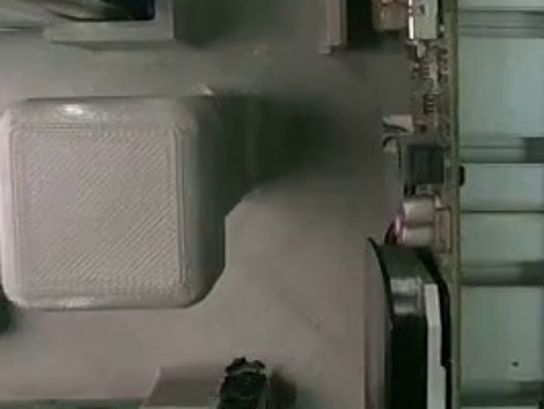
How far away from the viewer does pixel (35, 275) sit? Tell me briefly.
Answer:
Estimated at 113 mm.
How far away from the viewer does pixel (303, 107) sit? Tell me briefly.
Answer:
Estimated at 248 mm.
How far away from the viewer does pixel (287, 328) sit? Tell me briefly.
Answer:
Estimated at 259 mm.
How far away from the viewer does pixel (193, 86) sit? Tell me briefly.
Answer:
Estimated at 249 mm.
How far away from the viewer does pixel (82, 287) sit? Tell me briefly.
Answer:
Estimated at 112 mm.
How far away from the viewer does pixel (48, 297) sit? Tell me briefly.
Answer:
Estimated at 113 mm.
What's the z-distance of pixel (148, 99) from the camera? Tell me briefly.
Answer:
111 mm from the camera.
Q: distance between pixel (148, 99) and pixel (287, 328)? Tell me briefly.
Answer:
Roughly 158 mm in a straight line.
